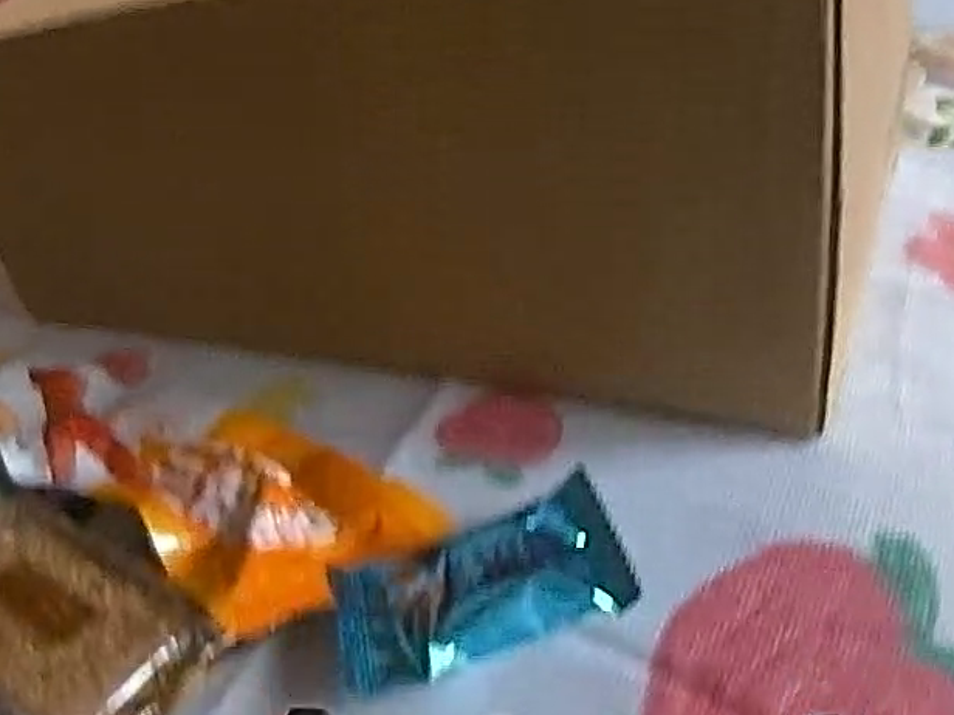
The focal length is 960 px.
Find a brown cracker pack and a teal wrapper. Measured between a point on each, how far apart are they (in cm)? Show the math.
Brown cracker pack: pixel (48, 621), depth ≈ 19.6 cm
Teal wrapper: pixel (490, 598), depth ≈ 19.6 cm
Offset across the image ≈ 10.4 cm
Depth offset = 19.6 − 19.6 = 0.0 cm
Distance = √(offset across the image² + depth offset²) = √(10.4² + 0.0²) = 10.4 cm
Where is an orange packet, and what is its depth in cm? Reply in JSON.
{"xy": [281, 528], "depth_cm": 21.1}
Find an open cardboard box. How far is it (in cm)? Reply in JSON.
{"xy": [435, 188], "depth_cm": 21.7}
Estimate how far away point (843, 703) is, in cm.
18.2
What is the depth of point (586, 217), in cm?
20.9
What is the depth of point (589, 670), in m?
0.196
